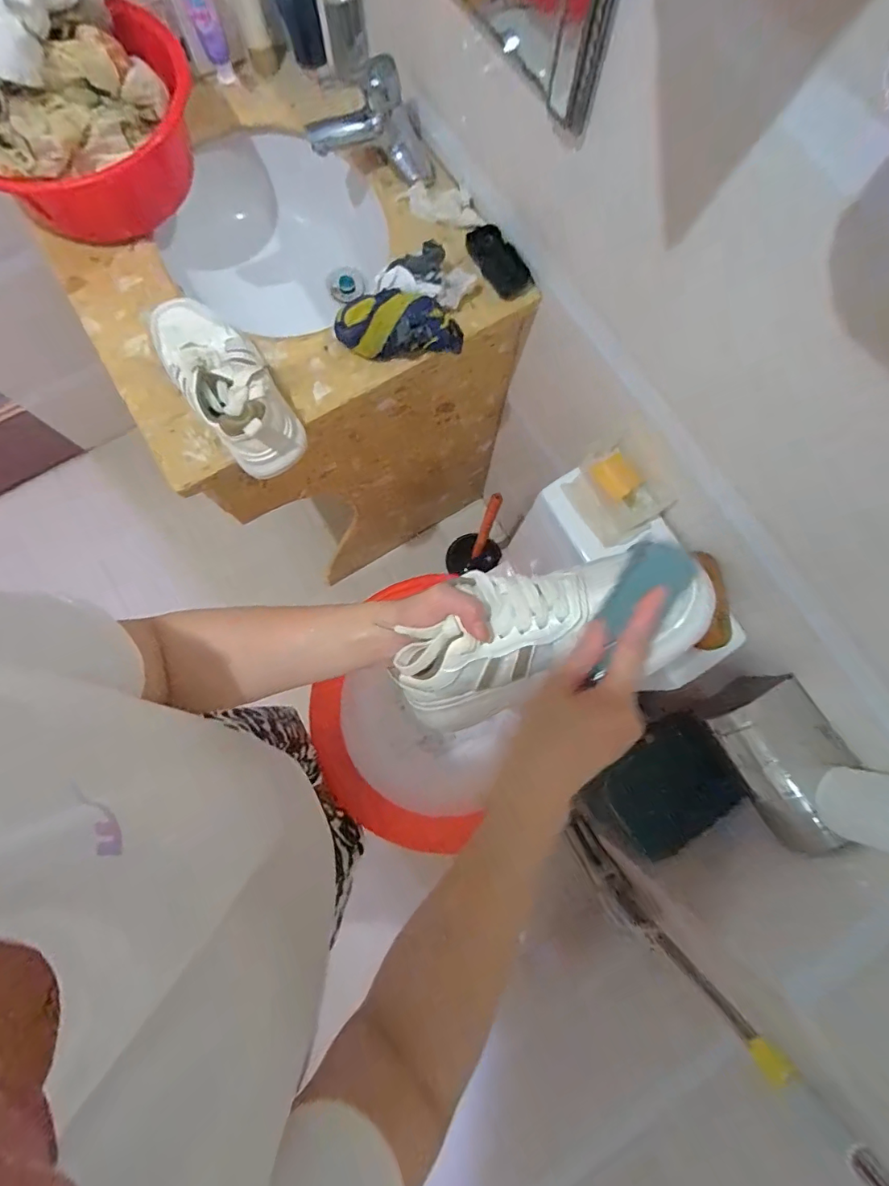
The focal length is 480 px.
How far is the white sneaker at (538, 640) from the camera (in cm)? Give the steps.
Edge pixels: (389, 673), (709, 579)
Real size across the view ≈ 26.1 cm
Size in pixels = √((709 - 389)² + (673 - 579)²) = 334 px
Depth = focal length × real size / size in pixels = 480 × 26.1 / 334 = 37.5 cm
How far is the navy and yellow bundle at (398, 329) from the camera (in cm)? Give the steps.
Edge pixels: (334, 333), (456, 321)
Real size across the view ≈ 16.1 cm
Size in pixels = √((456 - 334)² + (333 - 321)²) = 123 px
Depth = focal length × real size / size in pixels = 480 × 16.1 / 123 = 62.8 cm
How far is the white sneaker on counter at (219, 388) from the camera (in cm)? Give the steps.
Edge pixels: (164, 302), (289, 468)
Real size across the view ≈ 26.0 cm
Size in pixels = √((289 - 164)² + (468 - 302)²) = 208 px
Depth = focal length × real size / size in pixels = 480 × 26.0 / 208 = 60.0 cm
